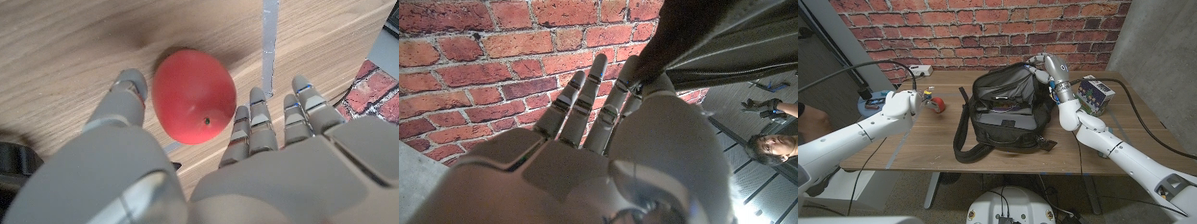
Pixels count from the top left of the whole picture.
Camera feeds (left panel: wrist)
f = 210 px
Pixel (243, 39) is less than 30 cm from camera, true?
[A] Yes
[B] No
A
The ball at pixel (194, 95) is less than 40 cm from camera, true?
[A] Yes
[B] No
A
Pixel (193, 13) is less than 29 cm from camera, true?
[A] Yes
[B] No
A
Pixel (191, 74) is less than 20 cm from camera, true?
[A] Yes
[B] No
A
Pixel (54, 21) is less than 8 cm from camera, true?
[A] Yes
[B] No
B
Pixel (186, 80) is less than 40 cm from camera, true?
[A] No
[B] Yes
B
